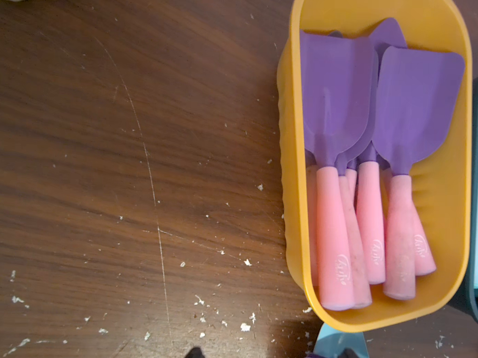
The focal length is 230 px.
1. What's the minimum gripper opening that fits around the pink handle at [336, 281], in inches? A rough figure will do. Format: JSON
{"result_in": 1}
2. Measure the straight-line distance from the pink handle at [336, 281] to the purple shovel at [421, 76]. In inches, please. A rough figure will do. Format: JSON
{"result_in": 7}
